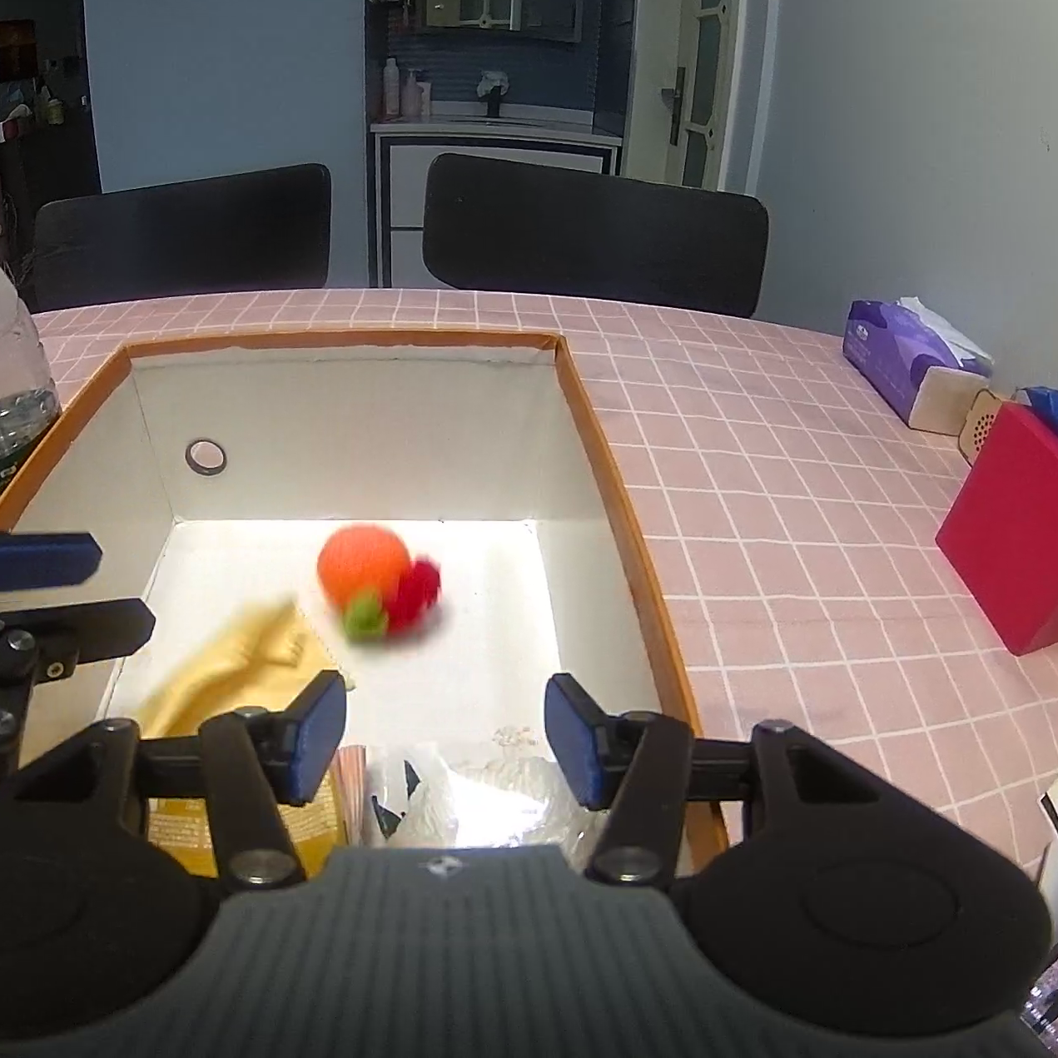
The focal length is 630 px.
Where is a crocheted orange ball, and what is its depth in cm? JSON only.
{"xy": [362, 556], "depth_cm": 26.3}
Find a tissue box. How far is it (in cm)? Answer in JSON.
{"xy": [931, 383], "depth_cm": 41.5}
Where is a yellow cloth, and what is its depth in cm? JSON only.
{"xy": [270, 653], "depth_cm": 25.8}
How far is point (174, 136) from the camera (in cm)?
147.7
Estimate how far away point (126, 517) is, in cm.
27.2
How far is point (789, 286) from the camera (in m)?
0.816
